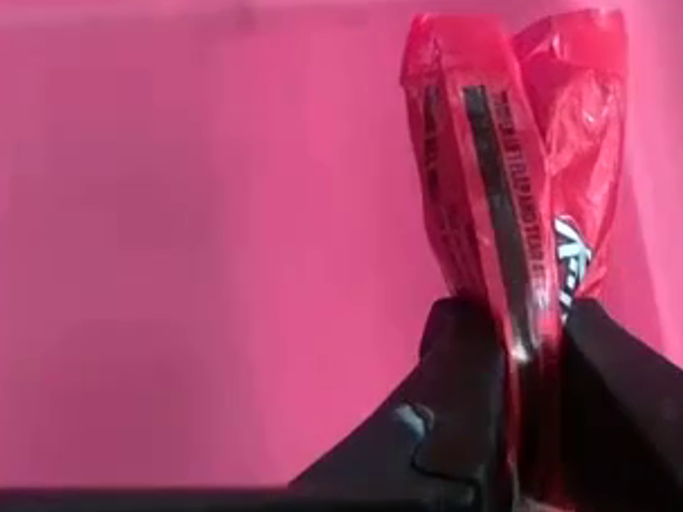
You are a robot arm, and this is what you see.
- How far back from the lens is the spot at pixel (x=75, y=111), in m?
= 0.154
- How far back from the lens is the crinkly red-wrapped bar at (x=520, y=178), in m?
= 0.098
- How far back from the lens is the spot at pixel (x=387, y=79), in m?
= 0.164
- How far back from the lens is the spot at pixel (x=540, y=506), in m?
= 0.093
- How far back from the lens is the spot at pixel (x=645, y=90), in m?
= 0.177
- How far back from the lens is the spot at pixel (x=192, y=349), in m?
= 0.155
